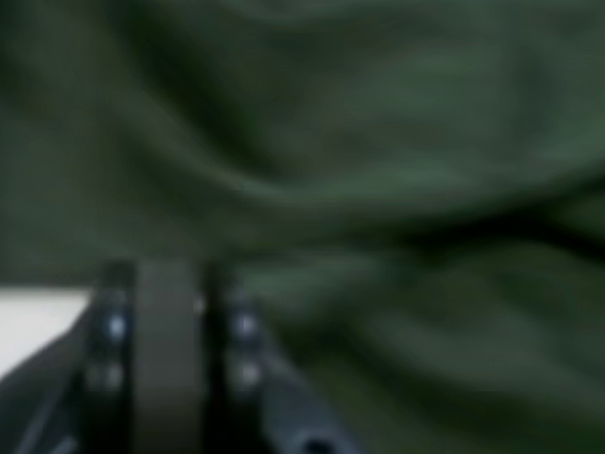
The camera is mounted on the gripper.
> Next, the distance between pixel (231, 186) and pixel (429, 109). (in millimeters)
54 mm.
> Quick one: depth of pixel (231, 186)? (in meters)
0.204 m.
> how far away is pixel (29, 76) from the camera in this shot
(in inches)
8.2 in.
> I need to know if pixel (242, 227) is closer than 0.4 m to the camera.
Yes.
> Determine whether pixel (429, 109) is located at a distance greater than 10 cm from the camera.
Yes.
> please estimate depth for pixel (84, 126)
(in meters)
0.205 m.
